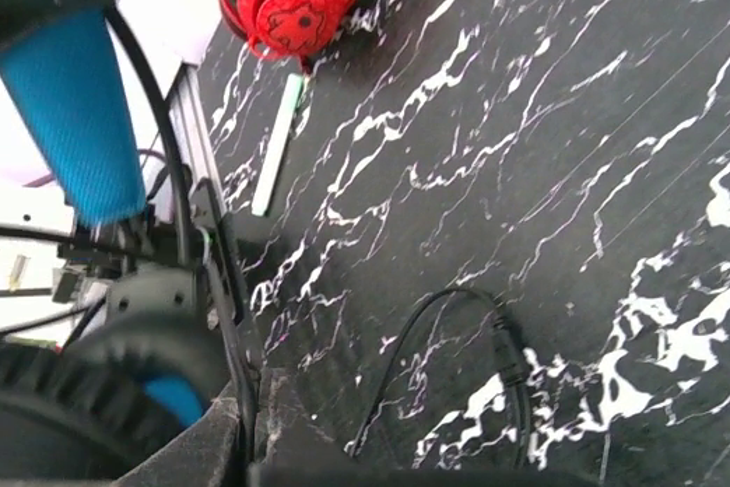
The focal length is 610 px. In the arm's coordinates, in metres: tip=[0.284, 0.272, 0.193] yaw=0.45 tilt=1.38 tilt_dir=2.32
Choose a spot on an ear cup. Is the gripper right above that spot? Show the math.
Ear cup: pixel (153, 344)
Going straight down, the gripper lands at: (644, 430)
Gap right in the picture ≈ -0.091 m
Gap up in the picture ≈ 0.033 m
Picture right, in the arm's axes = (cos(yaw), sin(yaw)) = (cos(0.45), sin(0.45)) = (0.900, 0.435)
Picture up, in the arm's axes = (-sin(yaw), cos(yaw)) = (-0.435, 0.900)
Move = gap right · picture right + gap up · picture up = -0.091 · (0.900, 0.435) + 0.033 · (-0.435, 0.900) = (-0.096, -0.010) m
New position = tip + move = (0.284, 0.272) + (-0.096, -0.010) = (0.188, 0.262) m
Length of the move = √((-0.096)² + (-0.010)²) = 0.097 m
Lined up (within 0.02 m)? 0.097 ≥ 0.02, so no
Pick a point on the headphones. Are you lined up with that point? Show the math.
Headphones: pixel (284, 2)
Going straight down, the gripper lands at: (644, 430)
Gap right in the picture ≈ -0.150 m
Gap up in the picture ≈ 0.317 m
Picture right, in the arm's axes = (cos(yaw), sin(yaw)) = (cos(0.45), sin(0.45)) = (0.900, 0.435)
Picture up, in the arm's axes = (-sin(yaw), cos(yaw)) = (-0.435, 0.900)
Move = gap right · picture right + gap up · picture up = -0.150 · (0.900, 0.435) + 0.317 · (-0.435, 0.900) = (-0.273, 0.220) m
New position = tip + move = (0.284, 0.272) + (-0.273, 0.220) = (0.011, 0.492) m
Length of the move = √((-0.273)² + 0.220²) = 0.351 m
Lined up (within 0.02 m)? 0.351 ≥ 0.02, so no
